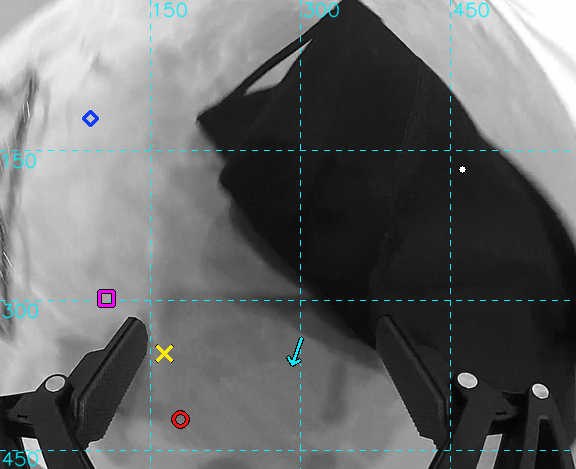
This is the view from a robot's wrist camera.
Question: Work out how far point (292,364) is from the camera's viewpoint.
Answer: That's 12.3 cm.

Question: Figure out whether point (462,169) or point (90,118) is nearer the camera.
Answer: Point (90,118) is the nearer one.

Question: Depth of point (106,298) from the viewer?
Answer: Looks like 10.2 cm.

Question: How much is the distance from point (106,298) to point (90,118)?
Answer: Roughly 8.6 cm.

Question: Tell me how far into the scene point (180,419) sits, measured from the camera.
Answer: The depth is 10.1 cm.

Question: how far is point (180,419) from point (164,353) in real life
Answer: Close to 3.0 cm.

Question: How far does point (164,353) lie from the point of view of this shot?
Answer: It's 10.6 cm away.

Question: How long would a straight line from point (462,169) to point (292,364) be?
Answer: Around 17.0 cm, point to point.

